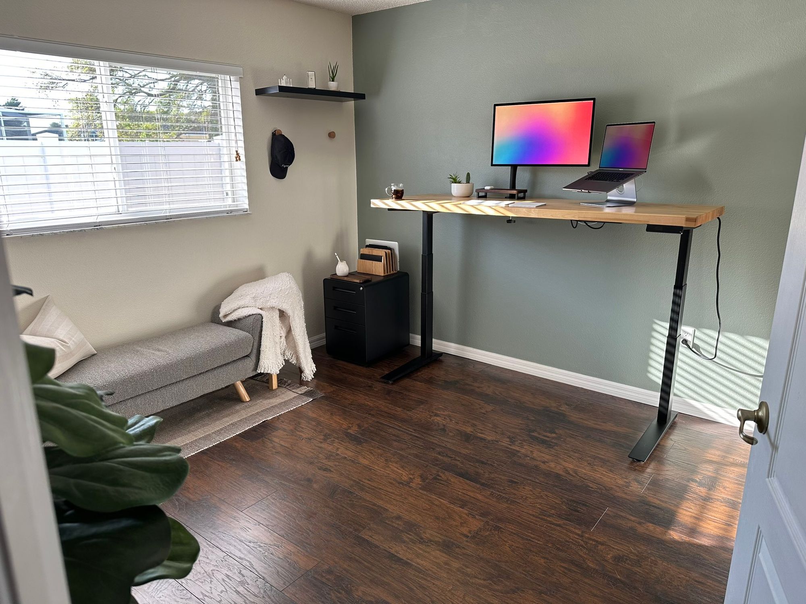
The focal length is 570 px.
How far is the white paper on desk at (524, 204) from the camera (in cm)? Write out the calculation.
Opposite edges: (508, 204), (546, 204)
Actual span ≈ 19.5 cm
Apparent span = 546 - 508 = 38 px
Distance from the camera = focal length · actual span / apparent span = 570 · 19.5 / 38 = 292.5 cm
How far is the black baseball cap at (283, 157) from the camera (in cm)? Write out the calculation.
Opposite edges: (280, 130), (277, 179)
Actual span ≈ 31.8 cm
Apparent span = √((280 - 277)² + (179 - 130)²) = 49 px
Distance from the camera = focal length · actual span / apparent span = 570 · 31.8 / 49 = 369.9 cm
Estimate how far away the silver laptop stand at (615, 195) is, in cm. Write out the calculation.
Opposite edges: (580, 204), (635, 179)
Actual span ≈ 30.8 cm
Apparent span = √((635 - 580)² + (204 - 179)²) = 60 px
Distance from the camera = focal length · actual span / apparent span = 570 · 30.8 / 60 = 292.6 cm
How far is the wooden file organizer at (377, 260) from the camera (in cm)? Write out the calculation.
Opposite edges: (357, 261), (396, 261)
Actual span ≈ 27.5 cm
Apparent span = 396 - 357 = 39 px
Distance from the camera = focal length · actual span / apparent span = 570 · 27.5 / 39 = 401.9 cm
